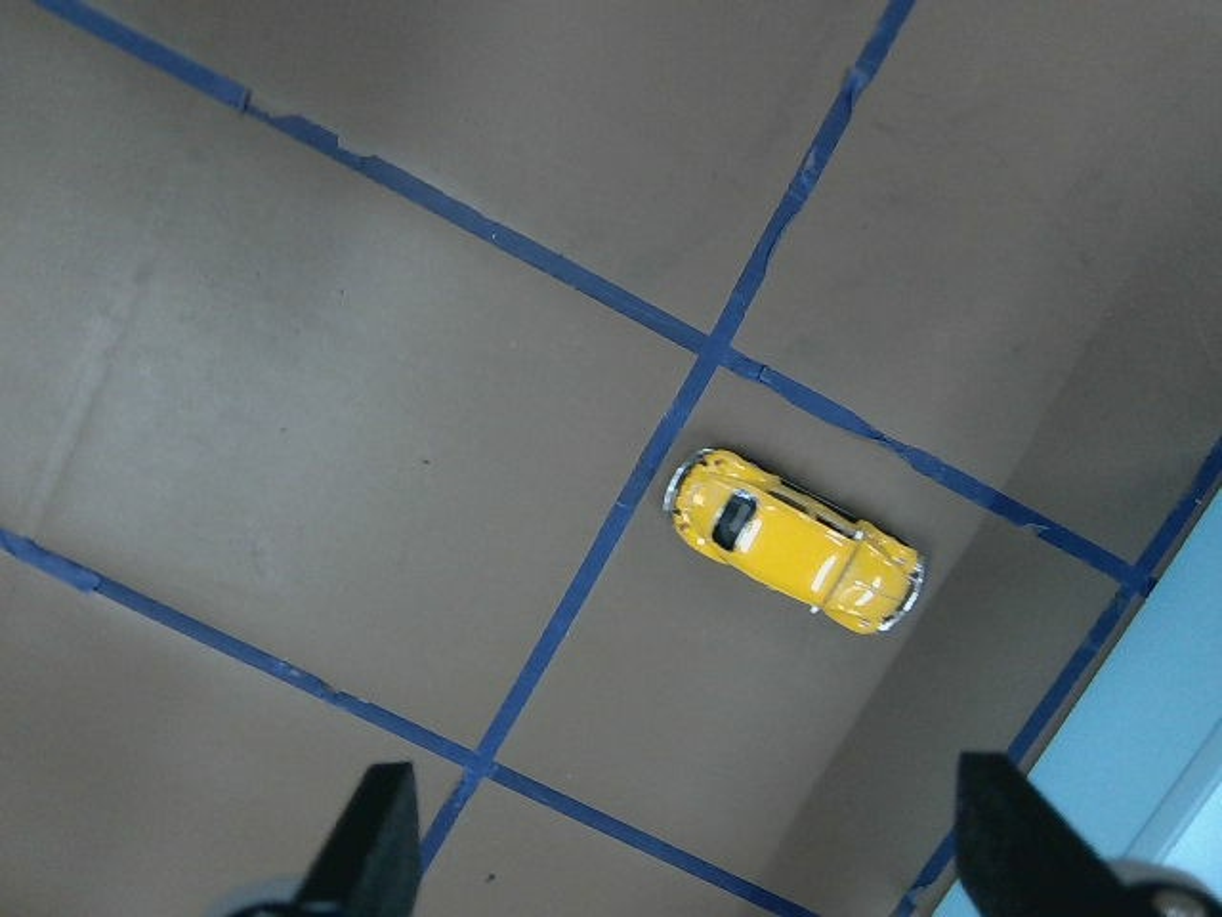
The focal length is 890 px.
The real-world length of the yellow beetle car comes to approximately 13 centimeters.
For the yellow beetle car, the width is 5 centimeters.
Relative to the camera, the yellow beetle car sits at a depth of 41 centimeters.
